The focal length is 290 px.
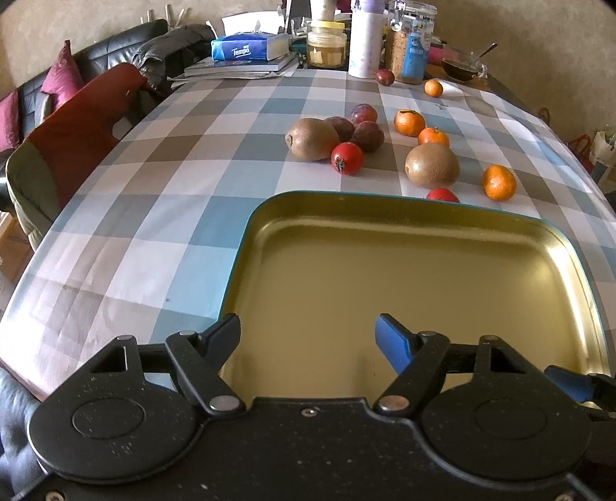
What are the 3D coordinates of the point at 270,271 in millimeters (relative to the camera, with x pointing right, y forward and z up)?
(-30, 219, -16)

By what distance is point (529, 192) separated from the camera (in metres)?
0.30

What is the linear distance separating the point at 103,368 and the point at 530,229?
33.3 centimetres

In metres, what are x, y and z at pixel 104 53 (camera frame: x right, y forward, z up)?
(-1.348, 1.158, 1.289)

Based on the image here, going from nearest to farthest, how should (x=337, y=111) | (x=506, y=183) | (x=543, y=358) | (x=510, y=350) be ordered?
(x=510, y=350) < (x=543, y=358) < (x=506, y=183) < (x=337, y=111)

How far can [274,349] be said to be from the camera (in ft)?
0.59

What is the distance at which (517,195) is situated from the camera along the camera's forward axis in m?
0.29

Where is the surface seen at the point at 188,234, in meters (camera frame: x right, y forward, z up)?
(-0.111, 0.245, 0.015)

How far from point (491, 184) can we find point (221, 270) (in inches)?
11.48

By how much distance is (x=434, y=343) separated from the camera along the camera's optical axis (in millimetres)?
88

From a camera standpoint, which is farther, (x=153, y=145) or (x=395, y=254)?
(x=153, y=145)

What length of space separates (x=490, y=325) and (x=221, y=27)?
1.45 meters

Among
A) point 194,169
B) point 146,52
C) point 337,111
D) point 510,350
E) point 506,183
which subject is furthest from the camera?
point 146,52

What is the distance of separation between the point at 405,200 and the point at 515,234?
12.8 centimetres

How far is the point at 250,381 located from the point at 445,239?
0.20 m

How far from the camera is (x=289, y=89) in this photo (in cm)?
46.1

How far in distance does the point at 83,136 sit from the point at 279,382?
51.6 centimetres

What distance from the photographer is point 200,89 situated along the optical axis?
48.3 cm

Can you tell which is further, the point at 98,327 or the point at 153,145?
the point at 153,145

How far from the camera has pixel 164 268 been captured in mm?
220

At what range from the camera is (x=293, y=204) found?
23.7cm

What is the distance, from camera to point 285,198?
0.23 metres

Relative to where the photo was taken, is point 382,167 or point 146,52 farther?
point 146,52
